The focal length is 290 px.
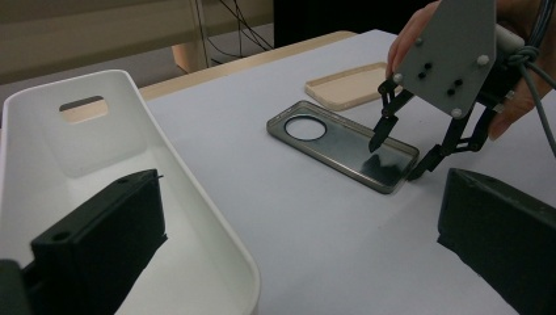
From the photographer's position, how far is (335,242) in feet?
0.780

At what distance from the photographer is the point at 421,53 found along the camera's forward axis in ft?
0.595

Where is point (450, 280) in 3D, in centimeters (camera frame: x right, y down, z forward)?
(12.9, 9.2, 21.1)

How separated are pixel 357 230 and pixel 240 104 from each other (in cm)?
25.2

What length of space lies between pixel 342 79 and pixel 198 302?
0.385m

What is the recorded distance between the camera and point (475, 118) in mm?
373

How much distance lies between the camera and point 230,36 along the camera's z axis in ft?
7.471

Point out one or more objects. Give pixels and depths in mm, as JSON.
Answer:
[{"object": "grey translucent phone case", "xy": [341, 143], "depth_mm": 339}]

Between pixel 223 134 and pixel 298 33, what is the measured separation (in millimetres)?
1381

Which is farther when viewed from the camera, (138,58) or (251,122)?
(138,58)

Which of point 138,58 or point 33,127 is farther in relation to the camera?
point 138,58

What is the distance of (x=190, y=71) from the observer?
1.993m

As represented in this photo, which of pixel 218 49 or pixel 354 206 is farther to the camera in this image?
pixel 218 49

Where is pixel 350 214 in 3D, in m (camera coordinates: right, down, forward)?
(0.067, 0.052, 0.260)

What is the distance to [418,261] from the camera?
8.79 inches

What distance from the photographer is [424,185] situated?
0.937 ft

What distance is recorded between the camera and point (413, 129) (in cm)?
36.0

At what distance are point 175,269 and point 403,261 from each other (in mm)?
179
